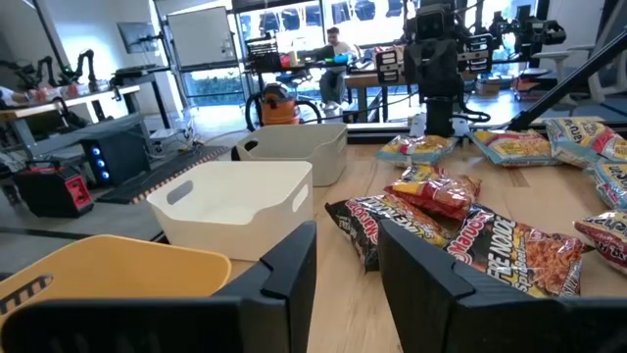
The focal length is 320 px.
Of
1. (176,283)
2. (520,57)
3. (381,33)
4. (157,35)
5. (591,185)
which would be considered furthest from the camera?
(381,33)

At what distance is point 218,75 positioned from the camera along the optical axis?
428.7 centimetres

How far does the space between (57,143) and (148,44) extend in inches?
53.93

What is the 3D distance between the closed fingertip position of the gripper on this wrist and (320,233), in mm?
338

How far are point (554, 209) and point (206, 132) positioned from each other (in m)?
3.821

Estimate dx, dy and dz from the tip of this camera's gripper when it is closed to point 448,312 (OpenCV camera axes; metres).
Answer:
(0.015, 0.006, -0.050)

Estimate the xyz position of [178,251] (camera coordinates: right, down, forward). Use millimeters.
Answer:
(-127, 66, 293)

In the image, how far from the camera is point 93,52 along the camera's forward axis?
309.6cm

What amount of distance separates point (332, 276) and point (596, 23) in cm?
437.5

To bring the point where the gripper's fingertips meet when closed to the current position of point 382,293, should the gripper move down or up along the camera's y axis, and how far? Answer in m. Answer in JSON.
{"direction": "down", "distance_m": 0.097}

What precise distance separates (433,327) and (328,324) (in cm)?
25.4

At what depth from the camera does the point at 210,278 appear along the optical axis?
290 mm

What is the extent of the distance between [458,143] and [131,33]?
3.439 metres

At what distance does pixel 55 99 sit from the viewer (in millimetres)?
2491

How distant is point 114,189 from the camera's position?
2748mm

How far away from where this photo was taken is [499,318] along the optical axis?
0.045 m

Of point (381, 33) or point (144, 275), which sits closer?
point (144, 275)

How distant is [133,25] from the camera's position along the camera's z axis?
3062 mm

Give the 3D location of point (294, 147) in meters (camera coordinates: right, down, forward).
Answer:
(-0.046, -0.069, 0.675)

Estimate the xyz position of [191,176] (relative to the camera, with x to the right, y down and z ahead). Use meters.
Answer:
(-0.193, -0.005, 0.491)

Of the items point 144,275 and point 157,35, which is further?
point 157,35

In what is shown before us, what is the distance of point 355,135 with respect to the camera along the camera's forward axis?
76.6cm

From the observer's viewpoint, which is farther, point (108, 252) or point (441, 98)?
point (441, 98)

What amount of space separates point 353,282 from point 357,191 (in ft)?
0.745

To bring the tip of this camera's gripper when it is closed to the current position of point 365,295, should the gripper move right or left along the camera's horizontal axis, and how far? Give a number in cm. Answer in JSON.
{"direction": "right", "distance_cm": 4.1}

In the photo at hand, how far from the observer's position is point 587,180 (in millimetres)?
486

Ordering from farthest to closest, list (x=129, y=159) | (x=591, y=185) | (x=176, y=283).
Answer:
(x=129, y=159)
(x=591, y=185)
(x=176, y=283)
